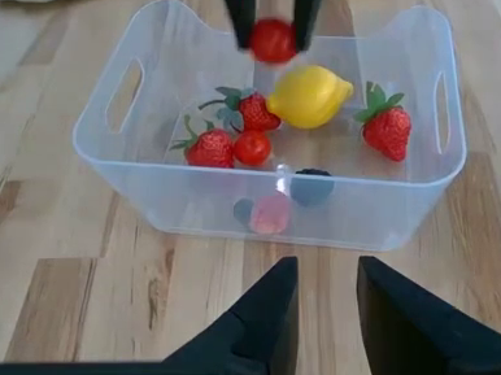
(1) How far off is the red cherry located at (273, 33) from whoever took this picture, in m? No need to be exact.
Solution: 0.19m
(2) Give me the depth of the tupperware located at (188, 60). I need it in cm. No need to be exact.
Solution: 34cm
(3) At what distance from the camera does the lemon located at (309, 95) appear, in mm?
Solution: 275mm
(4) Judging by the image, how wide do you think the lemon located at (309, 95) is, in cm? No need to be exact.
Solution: 4cm
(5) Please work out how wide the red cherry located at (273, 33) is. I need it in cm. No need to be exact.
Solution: 2cm
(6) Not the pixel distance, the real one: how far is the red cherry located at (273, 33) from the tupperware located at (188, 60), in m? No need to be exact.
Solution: 0.17m
